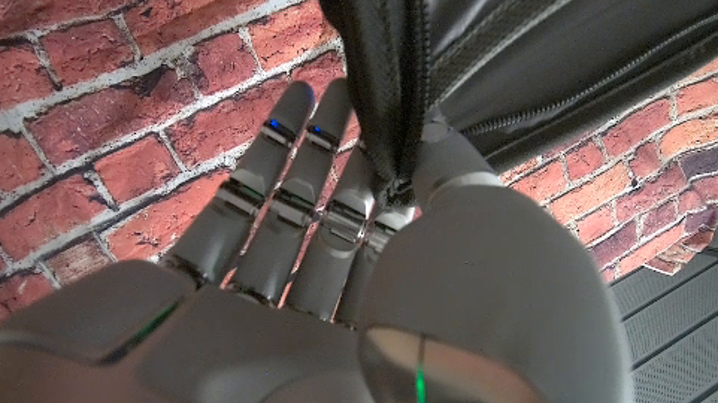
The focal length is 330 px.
[INFO] camera depth of point [320, 84]: 527 mm
[INFO] point [660, 164] depth estimate: 771 mm
[INFO] point [142, 161] depth estimate: 435 mm
[INFO] farther from lens, point [15, 54] or point [717, 255]: point [717, 255]
[INFO] lens-to-point [645, 339] distance: 1462 mm
[INFO] point [142, 161]–point [660, 164] distance: 1013 mm
[INFO] camera-to-point [663, 117] distance: 759 mm
